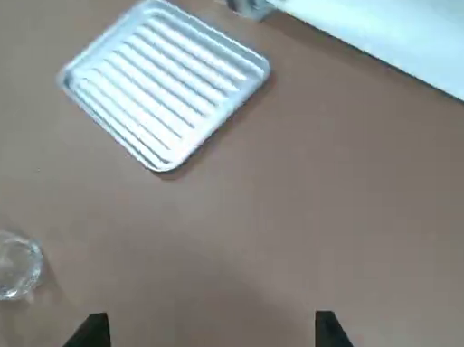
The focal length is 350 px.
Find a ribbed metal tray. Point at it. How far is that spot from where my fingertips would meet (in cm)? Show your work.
Where the fingertips would meet: pixel (215, 313), depth ≈ 15.6 cm
Ribbed metal tray: pixel (162, 79), depth ≈ 47.1 cm
Forward = object depth − fingertip depth = 47.1 − 15.6 = 31.5 cm
Right of the fingertips ≈ -8.9 cm
Down from the fingertips ≈ -20.6 cm
Total distance = √(forward² + right² + down²) = √(31.5² + (-8.9)² + (-20.6)²) = 38.7 cm
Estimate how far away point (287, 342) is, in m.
0.319
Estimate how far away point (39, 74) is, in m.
0.530
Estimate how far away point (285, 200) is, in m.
0.372
